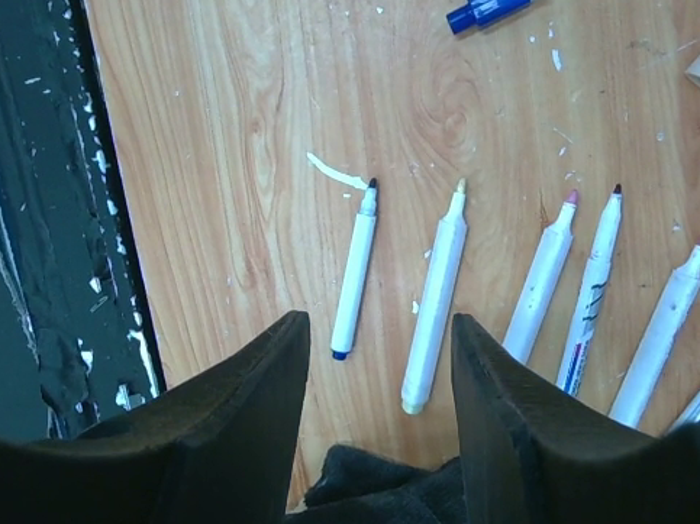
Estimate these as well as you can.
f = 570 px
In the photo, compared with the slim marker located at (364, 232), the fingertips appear lower.
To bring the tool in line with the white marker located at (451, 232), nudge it right.
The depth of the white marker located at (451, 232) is 24.7 cm.
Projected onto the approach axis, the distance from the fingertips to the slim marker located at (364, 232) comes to 9.3 cm.
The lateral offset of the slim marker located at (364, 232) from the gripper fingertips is 1.1 cm left.
